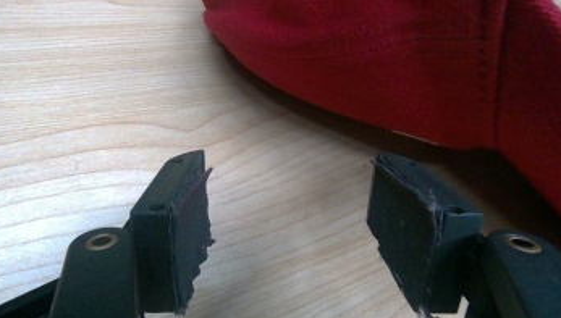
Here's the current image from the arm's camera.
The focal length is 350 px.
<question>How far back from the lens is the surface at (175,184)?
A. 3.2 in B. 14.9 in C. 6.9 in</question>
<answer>A. 3.2 in</answer>
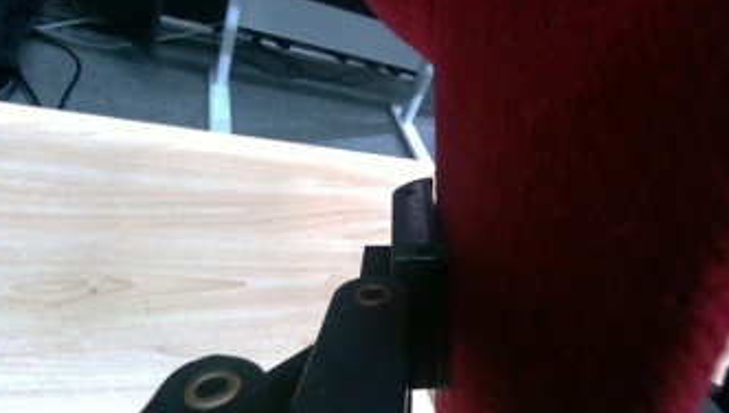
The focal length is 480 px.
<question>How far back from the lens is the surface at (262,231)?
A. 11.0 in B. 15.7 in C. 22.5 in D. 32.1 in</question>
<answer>B. 15.7 in</answer>
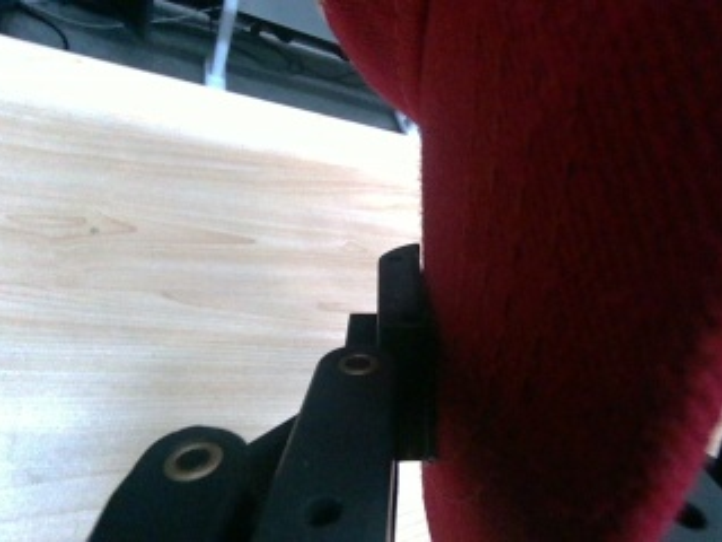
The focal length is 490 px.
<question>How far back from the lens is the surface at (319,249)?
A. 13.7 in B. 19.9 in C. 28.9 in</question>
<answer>A. 13.7 in</answer>
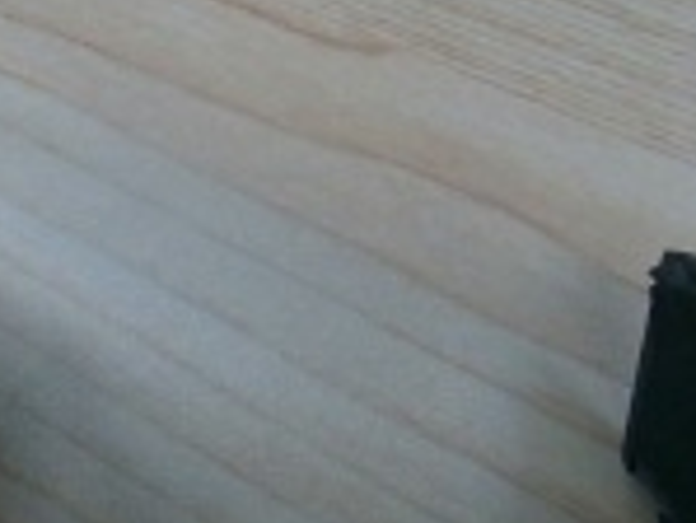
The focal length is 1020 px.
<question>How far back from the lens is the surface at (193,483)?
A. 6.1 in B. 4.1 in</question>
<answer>B. 4.1 in</answer>
